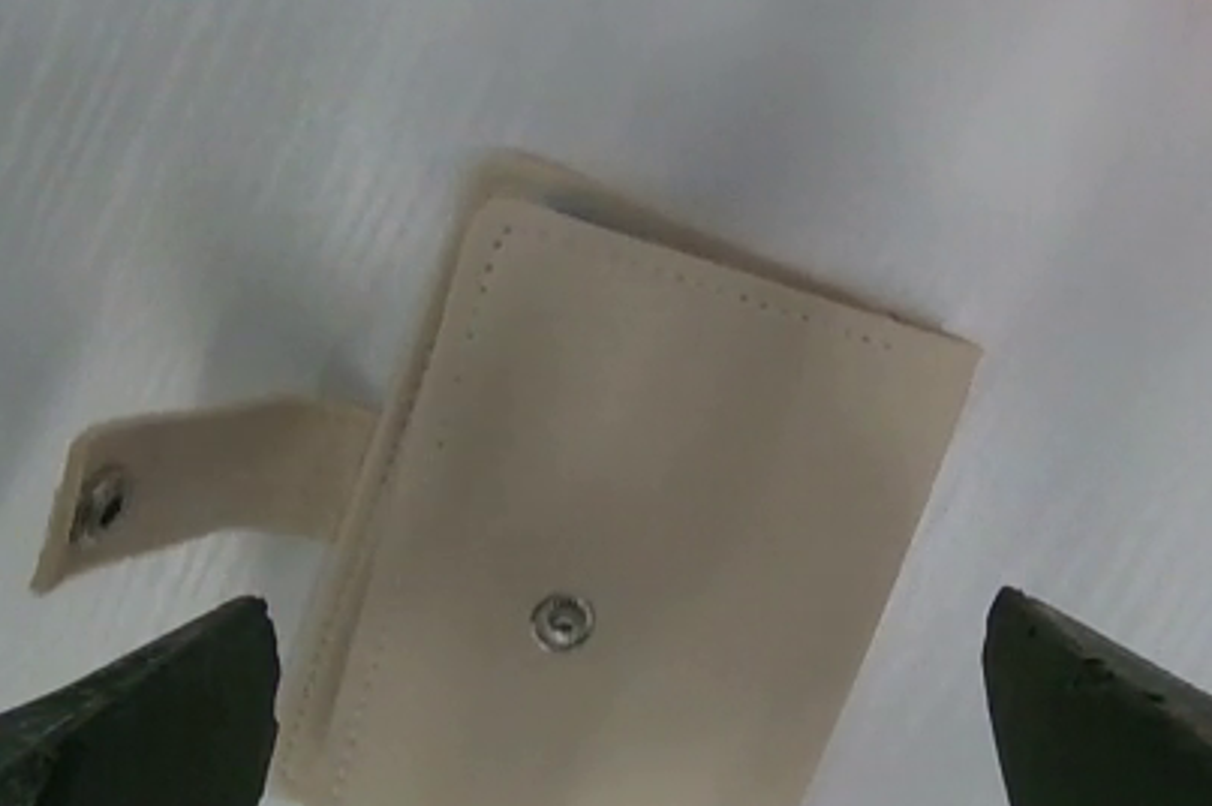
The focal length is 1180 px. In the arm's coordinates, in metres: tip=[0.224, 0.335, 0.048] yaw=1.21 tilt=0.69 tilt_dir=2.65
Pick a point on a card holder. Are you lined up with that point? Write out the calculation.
Card holder: pixel (621, 521)
Spot straight below the gripper: (618, 569)
Error right in the picture ≈ 0.001 m
Error up in the picture ≈ 0.007 m
Picture right, in the arm's axes = (cos(yaw), sin(yaw)) = (cos(1.21), sin(1.21)) = (0.353, 0.936)
Picture up, in the arm's axes = (-sin(yaw), cos(yaw)) = (-0.936, 0.353)
Move = error right · picture right + error up · picture up = 0.001 · (0.353, 0.936) + 0.007 · (-0.936, 0.353) = (-0.006, 0.003) m
Target = tip + move = (0.224, 0.335) + (-0.006, 0.003) = (0.218, 0.338) m
Distance to move = √((-0.006)² + 0.003²) = 0.007 m
Lined up (within 0.02 m)? 0.007 < 0.02, so yes
